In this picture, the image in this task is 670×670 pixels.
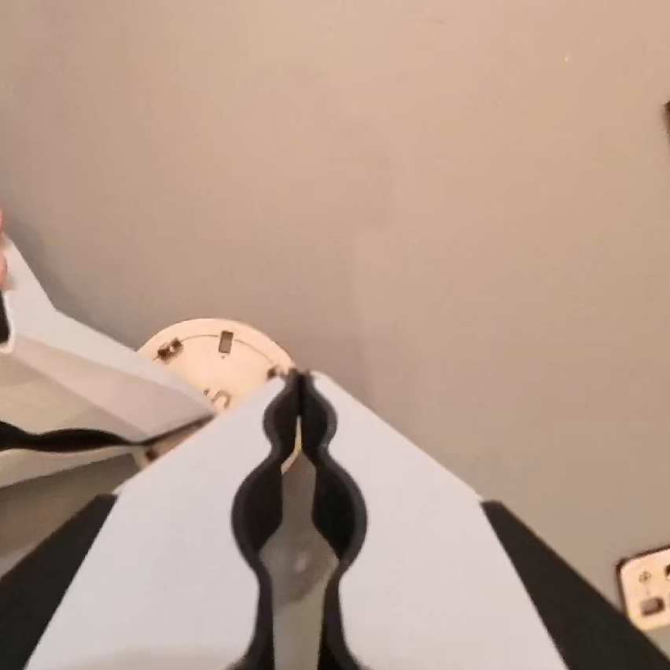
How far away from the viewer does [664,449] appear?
0.189 meters

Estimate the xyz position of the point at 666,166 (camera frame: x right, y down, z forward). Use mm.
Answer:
(86, -41, 181)

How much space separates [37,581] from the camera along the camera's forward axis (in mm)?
74

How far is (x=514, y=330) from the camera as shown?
18.2 cm

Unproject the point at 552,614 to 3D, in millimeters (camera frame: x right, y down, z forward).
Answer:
(26, 34, 74)

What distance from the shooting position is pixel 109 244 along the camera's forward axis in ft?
0.563

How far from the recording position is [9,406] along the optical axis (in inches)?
4.87

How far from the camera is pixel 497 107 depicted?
176mm

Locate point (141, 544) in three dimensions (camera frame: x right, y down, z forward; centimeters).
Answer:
(-2.7, 2.9, 8.1)

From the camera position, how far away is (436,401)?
18.3cm

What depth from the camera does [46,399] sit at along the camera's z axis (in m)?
0.127

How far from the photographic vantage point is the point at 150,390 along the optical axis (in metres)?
0.146
